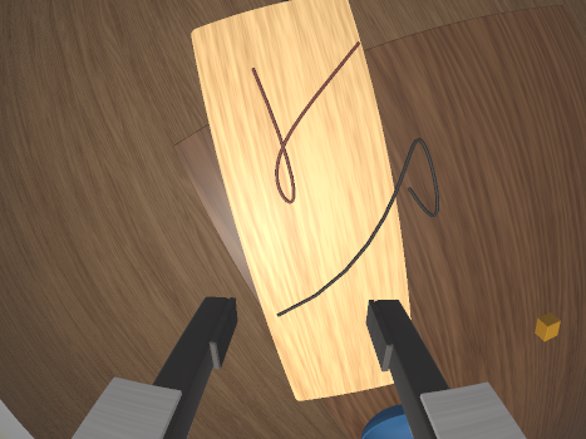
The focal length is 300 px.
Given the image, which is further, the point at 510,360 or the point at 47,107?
the point at 47,107

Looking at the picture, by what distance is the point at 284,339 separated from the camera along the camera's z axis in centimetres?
42.1

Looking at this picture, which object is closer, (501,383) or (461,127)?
(461,127)

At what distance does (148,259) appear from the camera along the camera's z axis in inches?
47.63

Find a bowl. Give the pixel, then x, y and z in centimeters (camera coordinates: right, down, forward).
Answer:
[388,435], at (18.5, 43.0, 45.5)

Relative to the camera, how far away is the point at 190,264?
1200mm

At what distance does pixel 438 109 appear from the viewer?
334mm

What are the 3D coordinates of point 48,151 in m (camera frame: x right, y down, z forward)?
(-1.253, -0.361, 1.125)

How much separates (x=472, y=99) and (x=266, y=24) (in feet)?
0.947

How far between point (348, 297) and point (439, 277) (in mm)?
138

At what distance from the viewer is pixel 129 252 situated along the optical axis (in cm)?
121.0

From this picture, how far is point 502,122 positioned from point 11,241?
229.1 cm

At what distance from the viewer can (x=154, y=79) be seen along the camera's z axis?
1032 millimetres

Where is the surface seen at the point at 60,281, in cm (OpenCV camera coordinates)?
(-132.0, 33.0, 129.0)

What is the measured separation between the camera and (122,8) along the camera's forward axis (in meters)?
0.955

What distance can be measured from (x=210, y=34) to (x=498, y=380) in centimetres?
77.6

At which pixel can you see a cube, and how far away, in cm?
[547,326], 35.8 cm

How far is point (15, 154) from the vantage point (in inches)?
44.92
